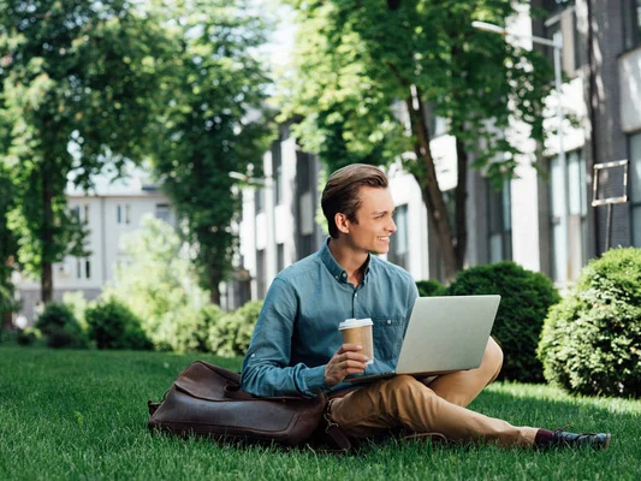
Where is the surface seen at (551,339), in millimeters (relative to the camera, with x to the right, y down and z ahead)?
(2364, 1016, 11163)

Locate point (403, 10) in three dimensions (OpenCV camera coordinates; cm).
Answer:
(144, -400, 1892)

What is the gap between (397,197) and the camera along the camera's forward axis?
1353 inches

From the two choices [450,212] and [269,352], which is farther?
[450,212]

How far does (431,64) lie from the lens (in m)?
19.0

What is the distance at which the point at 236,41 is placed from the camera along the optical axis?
130 ft

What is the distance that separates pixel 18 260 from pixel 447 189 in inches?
508

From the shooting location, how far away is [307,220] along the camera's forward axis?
46.0 m

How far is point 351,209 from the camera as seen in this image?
5.78m

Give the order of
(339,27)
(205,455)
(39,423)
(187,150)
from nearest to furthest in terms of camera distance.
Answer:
(205,455) < (39,423) < (339,27) < (187,150)

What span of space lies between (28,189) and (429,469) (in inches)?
1111

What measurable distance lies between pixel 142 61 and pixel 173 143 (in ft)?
38.5

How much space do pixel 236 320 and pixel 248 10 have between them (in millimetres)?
17542

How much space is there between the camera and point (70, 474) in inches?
190

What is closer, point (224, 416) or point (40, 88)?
point (224, 416)

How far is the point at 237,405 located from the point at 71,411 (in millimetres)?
2441

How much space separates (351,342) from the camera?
4.95 meters

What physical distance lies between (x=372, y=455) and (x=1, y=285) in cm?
2876

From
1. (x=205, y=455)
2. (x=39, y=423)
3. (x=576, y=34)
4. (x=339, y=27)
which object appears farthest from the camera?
(x=576, y=34)

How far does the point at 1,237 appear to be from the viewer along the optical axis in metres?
31.0

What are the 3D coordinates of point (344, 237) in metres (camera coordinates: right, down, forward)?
(0.13, -0.02, 5.89)

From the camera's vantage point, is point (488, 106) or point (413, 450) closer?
point (413, 450)

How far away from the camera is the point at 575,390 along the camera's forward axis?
10.8 meters
